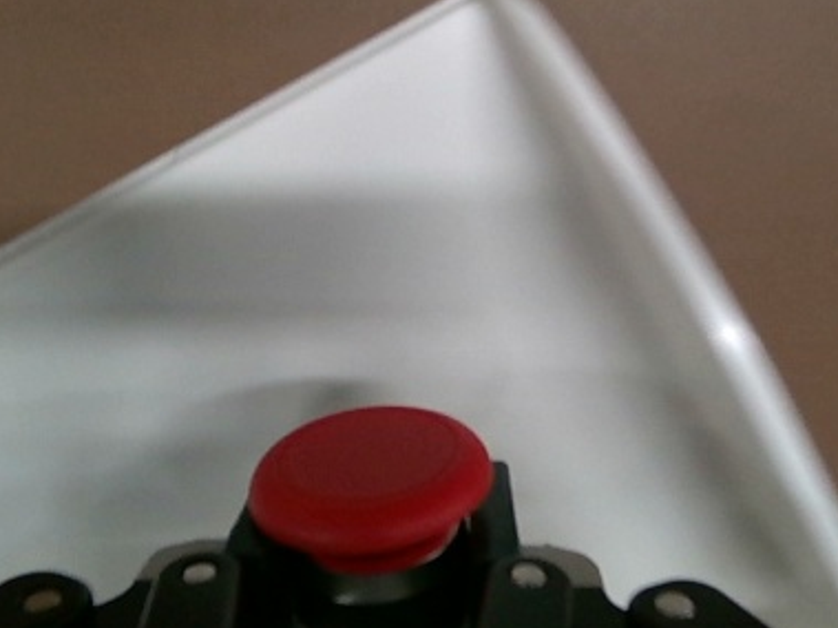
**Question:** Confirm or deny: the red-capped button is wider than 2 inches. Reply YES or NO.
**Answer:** NO.

